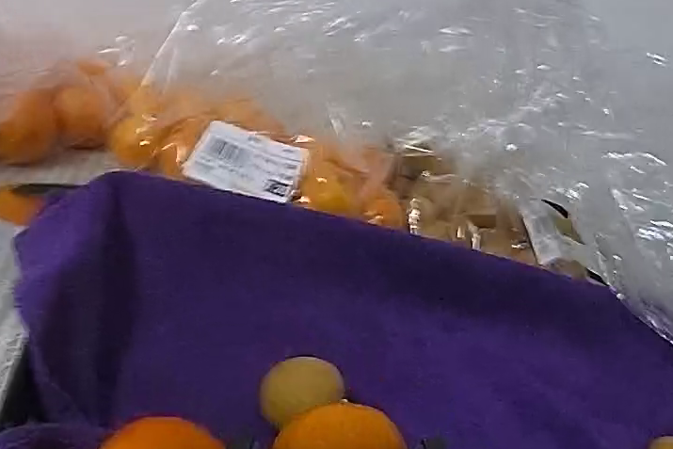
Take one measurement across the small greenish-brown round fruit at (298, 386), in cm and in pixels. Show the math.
True size ≈ 2.8 cm
Edges: (260, 405), (336, 369)
Size in pixels = √((336 − 260)² + (405 − 369)²) = 84 px
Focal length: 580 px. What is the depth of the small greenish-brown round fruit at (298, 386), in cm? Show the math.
Depth = focal length × true size ÷ size in pixels = 580 × 2.8 ÷ 84 = 19.3 cm
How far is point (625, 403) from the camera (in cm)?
27.2
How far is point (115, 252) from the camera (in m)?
0.202
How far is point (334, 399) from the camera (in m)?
0.186
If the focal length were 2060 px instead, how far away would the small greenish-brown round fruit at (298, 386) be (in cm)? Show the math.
Depth = focal length × true size ÷ size in pixels = 2060 × 2.8 ÷ 84 = 68.7 cm
